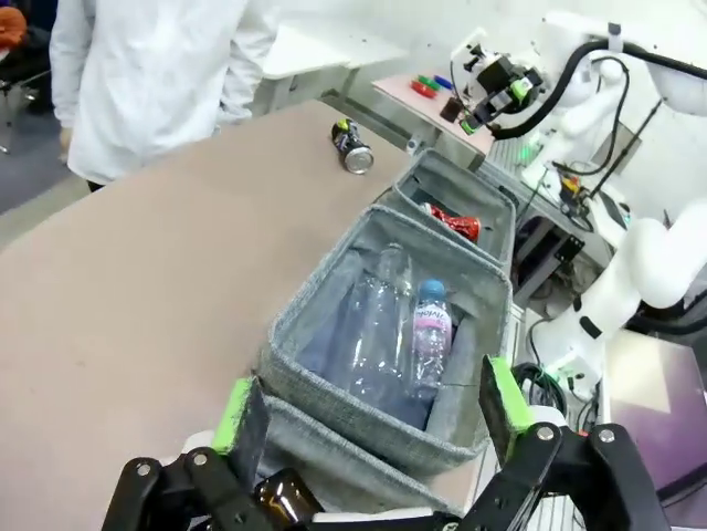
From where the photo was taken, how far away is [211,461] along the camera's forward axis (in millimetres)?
94

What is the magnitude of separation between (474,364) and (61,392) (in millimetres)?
458

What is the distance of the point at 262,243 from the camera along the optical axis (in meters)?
0.528

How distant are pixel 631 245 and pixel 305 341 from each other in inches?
25.14

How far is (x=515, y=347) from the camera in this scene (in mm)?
829

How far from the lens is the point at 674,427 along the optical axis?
678 millimetres

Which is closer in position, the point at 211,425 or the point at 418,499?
the point at 418,499

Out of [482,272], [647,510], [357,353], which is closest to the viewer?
[647,510]

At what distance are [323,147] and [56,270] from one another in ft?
1.832

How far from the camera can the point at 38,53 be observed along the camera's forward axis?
150.2 cm

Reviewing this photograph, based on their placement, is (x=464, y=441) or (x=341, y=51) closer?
(x=464, y=441)

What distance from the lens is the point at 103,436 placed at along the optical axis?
0.282 metres

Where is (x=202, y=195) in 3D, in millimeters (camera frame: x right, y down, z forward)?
(-218, -110, 545)

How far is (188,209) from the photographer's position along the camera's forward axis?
0.512 m

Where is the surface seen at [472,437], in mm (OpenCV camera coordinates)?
(114, 159, 351)

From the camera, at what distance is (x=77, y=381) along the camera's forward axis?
0.302m

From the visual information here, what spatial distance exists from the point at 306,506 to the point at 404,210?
439mm

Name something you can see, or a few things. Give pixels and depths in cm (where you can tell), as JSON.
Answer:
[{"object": "black can", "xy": [354, 147], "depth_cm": 74.2}, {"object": "red can", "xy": [453, 225]}]
